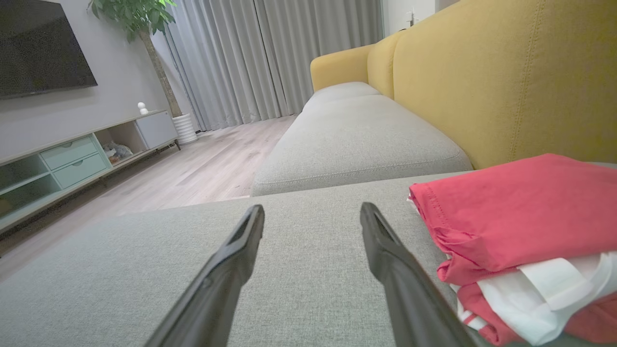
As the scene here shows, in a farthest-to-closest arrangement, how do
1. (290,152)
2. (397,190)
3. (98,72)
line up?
(98,72) > (290,152) > (397,190)

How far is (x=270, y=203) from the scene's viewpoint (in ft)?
1.330

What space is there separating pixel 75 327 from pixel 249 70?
3664 mm

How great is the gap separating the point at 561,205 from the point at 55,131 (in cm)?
288.1

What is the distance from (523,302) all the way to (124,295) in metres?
0.370

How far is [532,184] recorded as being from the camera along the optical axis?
0.197 metres

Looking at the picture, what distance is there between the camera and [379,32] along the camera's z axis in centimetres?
299.6

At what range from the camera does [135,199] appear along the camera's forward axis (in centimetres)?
165.2

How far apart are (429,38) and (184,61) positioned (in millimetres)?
3627

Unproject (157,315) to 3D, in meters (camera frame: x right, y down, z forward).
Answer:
(-0.148, 0.120, 0.229)

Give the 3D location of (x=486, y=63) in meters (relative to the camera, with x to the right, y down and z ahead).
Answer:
(0.369, -0.269, 0.482)

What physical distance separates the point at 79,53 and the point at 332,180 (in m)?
2.843

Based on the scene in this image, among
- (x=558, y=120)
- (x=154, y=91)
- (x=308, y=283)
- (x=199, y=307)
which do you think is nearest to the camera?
(x=199, y=307)

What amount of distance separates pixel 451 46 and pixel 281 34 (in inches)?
121.90

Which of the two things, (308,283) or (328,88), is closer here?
(308,283)

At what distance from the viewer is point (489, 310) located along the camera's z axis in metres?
0.157

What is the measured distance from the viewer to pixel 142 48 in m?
2.822

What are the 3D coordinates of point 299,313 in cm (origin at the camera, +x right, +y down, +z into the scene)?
(-0.8, 10.2, 20.0)

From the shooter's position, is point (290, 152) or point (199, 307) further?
point (290, 152)

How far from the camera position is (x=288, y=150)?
71.1cm

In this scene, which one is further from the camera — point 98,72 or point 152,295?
point 98,72

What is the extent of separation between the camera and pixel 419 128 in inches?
26.31

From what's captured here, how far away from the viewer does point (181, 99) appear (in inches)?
134.51
